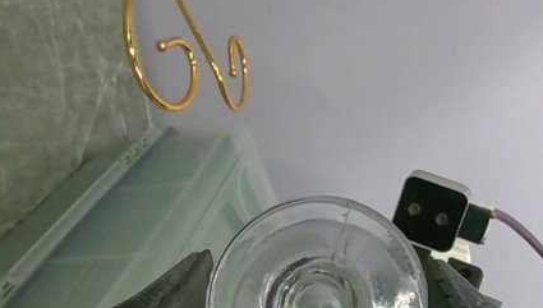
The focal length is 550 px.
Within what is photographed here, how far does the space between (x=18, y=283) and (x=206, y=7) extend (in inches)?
21.69

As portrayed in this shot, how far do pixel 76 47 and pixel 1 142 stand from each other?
183 mm

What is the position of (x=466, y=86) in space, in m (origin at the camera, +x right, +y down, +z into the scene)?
(0.272, -0.094, 0.747)

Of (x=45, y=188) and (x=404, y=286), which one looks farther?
(x=45, y=188)

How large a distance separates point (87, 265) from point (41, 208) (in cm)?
18.3

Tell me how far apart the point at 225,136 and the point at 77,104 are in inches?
8.09

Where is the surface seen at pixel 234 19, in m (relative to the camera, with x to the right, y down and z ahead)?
(-0.052, -0.201, 0.869)

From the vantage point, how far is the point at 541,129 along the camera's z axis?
0.715m

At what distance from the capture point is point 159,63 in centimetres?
92.5

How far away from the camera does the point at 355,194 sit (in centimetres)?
80.8

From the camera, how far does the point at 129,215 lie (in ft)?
1.697

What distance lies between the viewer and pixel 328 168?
0.822m

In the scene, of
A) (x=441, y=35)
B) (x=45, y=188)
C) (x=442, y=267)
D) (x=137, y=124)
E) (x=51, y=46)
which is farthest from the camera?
(x=137, y=124)

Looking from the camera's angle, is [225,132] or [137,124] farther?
[137,124]

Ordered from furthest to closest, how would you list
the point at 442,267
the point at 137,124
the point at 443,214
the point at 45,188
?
the point at 137,124 > the point at 45,188 > the point at 443,214 > the point at 442,267

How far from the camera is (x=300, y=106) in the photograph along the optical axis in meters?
0.835

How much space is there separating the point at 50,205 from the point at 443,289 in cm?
56.5

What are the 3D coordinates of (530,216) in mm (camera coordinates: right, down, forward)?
(360, 86, 722)

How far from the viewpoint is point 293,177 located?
2.765ft

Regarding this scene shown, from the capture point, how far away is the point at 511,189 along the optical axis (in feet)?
2.396

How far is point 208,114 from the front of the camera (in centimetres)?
89.1

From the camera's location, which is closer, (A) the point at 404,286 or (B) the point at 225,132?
(A) the point at 404,286

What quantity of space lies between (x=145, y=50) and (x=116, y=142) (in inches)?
8.10
